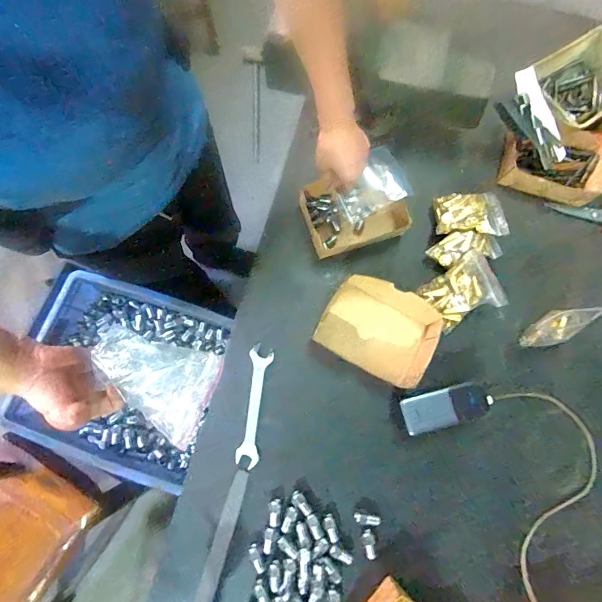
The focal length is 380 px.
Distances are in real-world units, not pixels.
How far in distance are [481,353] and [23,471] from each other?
0.936 metres

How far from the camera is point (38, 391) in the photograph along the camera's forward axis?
1.221 ft

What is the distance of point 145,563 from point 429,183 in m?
1.182

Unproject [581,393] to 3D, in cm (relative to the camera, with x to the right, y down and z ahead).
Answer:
(48.3, 15.6, 68.3)

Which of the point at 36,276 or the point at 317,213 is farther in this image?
the point at 36,276

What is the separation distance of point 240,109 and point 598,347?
0.769 metres

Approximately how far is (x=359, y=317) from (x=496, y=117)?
1.413ft

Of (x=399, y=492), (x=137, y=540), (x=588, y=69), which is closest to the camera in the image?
(x=399, y=492)

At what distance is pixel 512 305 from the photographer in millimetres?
663

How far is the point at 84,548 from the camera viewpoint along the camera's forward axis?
1.035 meters

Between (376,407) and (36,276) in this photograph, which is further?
(36,276)

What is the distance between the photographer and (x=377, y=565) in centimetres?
55.6

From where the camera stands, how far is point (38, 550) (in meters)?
0.747

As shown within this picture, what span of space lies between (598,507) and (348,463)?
443mm

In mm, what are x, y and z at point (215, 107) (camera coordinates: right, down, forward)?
(-170, -382, 714)

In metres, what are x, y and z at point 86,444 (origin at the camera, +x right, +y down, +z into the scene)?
(-0.398, 0.262, 0.693)

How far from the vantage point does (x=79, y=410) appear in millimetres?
380

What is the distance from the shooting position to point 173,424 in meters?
0.377

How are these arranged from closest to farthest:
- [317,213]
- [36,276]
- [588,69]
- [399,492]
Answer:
[399,492], [317,213], [588,69], [36,276]

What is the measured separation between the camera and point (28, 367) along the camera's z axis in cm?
37.5

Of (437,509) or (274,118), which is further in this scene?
(274,118)

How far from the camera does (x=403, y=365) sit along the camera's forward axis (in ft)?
1.971

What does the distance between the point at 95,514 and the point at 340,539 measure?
1.763ft
